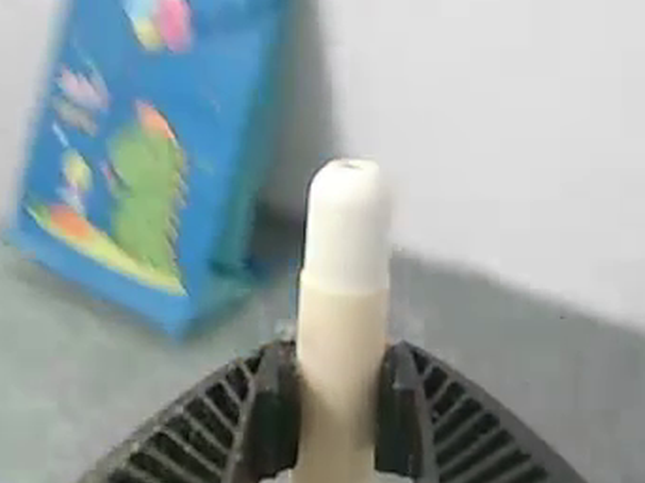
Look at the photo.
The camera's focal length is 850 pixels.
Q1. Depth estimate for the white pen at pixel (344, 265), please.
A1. 4.7 in.

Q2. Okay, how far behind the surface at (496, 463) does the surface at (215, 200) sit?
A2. 17.8 in.

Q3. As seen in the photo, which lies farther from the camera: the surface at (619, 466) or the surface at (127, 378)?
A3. The surface at (127, 378).

